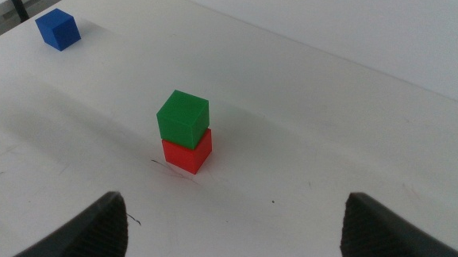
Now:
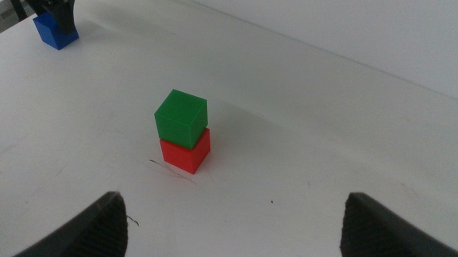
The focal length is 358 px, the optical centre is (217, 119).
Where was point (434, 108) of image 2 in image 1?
[434, 109]
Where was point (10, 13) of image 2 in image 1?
[12, 13]
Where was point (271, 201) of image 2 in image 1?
[273, 201]
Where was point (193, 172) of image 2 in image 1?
[194, 172]
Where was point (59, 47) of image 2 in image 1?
[61, 48]
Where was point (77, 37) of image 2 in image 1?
[79, 38]
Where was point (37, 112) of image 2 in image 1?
[39, 112]
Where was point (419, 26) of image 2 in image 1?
[419, 28]
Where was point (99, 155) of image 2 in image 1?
[101, 155]
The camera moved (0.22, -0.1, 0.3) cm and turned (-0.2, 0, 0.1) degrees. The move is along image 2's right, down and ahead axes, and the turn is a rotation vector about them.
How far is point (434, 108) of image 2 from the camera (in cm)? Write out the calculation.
In image 1: (434, 109)
Lens distortion: small
Without the rotation = (434, 109) rotated by (0.2, 0, -0.1) degrees = (434, 107)
Disparity in y = 107 - 108 = -1 px, too small to triangulate
Depth ~ 60.6 cm
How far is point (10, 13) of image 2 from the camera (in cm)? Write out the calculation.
In image 1: (12, 13)
Lens distortion: small
Without the rotation = (12, 13) rotated by (0.2, 0, -0.1) degrees = (12, 12)
Disparity in x = 12 - 10 = 2 px, too small to triangulate
Depth ~ 82.0 cm
